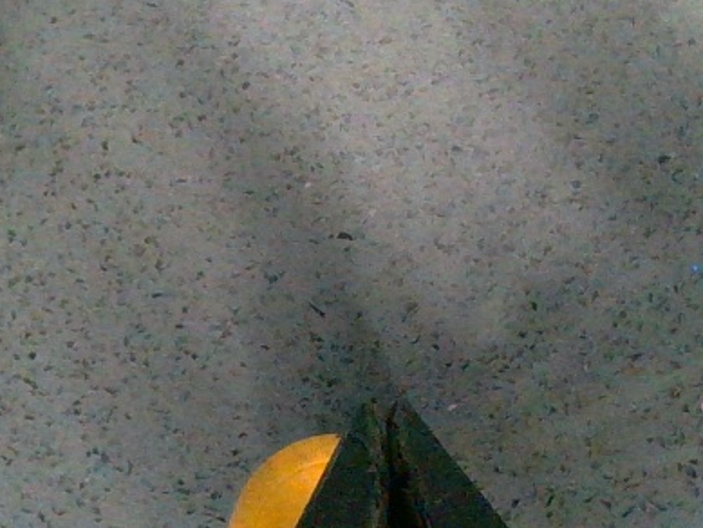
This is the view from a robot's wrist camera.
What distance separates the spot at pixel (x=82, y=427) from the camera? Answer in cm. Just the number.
19.6

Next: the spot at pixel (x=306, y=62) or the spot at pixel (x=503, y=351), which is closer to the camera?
spot at pixel (x=503, y=351)

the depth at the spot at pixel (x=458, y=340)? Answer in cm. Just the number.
19.5

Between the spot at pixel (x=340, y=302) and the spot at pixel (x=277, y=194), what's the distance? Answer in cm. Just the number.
4.0

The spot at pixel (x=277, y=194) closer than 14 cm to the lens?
No

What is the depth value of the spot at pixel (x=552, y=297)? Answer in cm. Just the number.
19.9

